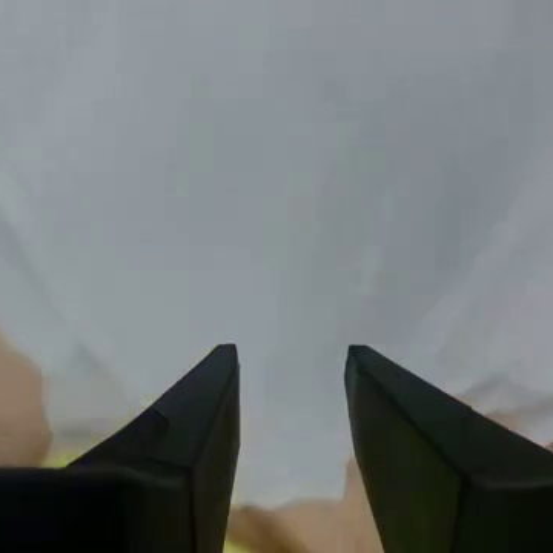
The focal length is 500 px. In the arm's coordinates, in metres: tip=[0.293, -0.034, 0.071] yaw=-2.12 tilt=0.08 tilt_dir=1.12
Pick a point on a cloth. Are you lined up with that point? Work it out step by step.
Cloth: pixel (294, 178)
Going straight down, the gripper lands at: (288, 251)
Offset right in the picture ≈ 0.001 m
Offset up in the picture ≈ 0.027 m
Picture right, in the arm's axes = (cos(yaw), sin(yaw)) = (cos(-2.12), sin(-2.12)) = (-0.522, -0.853)
Picture up, in the arm's axes = (-sin(yaw), cos(yaw)) = (0.853, -0.522)
Move = offset right × picture right + offset up × picture up = 0.001 × (-0.522, -0.853) + 0.027 × (0.853, -0.522) = (0.023, -0.015) m
Target = tip + move = (0.293, -0.034) + (0.023, -0.015) = (0.316, -0.049) m
Distance to move = √(0.023² + (-0.015)²) = 0.027 m
Lined up (within 0.02 m)? 0.027 ≥ 0.02, so no
